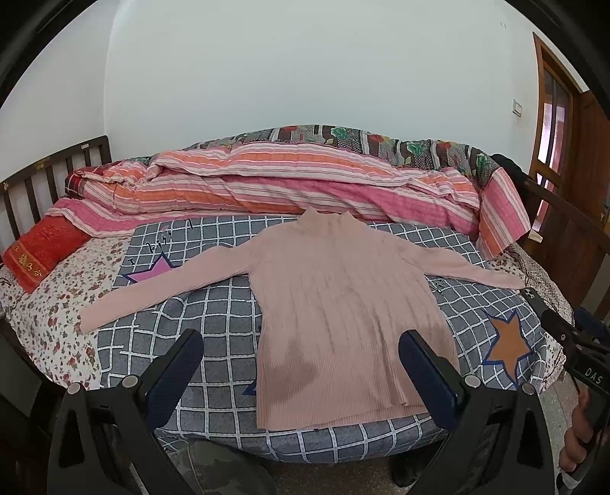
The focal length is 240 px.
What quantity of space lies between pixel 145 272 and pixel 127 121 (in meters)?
0.939

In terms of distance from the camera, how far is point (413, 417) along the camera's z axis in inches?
10.16

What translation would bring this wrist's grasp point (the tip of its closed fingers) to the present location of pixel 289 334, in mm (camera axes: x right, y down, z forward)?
(-17, 66, 196)

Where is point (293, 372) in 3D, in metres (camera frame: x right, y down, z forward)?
(-0.011, 0.145, 0.289)

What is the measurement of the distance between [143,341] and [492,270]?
33.21 inches

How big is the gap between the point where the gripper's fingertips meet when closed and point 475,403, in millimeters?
99

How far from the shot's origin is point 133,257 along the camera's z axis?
1.530 feet

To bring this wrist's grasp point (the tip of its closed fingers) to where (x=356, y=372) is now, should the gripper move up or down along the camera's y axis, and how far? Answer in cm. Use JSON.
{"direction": "down", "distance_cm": 11.5}

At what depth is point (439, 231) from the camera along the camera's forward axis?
61.2 cm

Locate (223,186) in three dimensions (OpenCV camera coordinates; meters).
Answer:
(-0.223, -0.221, 0.615)

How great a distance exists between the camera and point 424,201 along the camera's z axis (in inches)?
24.35

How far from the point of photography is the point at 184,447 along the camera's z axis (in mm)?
214

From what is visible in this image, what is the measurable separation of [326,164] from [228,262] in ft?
1.247

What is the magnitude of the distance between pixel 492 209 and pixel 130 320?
3.148ft

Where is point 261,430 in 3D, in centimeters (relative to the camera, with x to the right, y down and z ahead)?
(-5.2, 21.5, 24.6)

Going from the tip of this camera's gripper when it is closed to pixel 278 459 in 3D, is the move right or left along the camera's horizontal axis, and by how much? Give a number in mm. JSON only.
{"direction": "left", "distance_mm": 32}

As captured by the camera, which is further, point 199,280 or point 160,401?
point 199,280

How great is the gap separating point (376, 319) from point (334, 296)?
84 mm

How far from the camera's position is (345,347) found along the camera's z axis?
317mm

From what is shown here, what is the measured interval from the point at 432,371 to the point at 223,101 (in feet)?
3.250

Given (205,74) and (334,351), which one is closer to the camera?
(334,351)

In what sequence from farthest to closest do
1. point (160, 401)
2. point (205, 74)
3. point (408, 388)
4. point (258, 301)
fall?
point (205, 74), point (258, 301), point (408, 388), point (160, 401)

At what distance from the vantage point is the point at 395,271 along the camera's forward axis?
478 millimetres

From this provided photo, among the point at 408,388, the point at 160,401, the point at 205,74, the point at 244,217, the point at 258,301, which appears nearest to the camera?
the point at 160,401

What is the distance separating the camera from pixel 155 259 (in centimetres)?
47.5

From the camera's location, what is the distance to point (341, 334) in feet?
1.085
